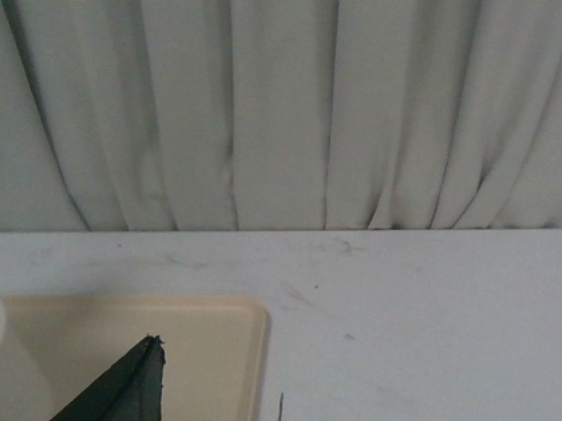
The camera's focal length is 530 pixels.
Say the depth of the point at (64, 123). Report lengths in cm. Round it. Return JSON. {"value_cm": 55}
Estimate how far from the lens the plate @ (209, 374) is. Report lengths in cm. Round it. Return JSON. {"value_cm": 44}
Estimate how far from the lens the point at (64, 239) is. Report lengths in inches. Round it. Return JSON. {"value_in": 25}
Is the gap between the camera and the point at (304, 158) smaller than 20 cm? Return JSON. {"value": false}
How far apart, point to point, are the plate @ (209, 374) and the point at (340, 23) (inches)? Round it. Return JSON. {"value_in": 13}
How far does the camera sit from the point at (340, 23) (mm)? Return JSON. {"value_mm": 469}
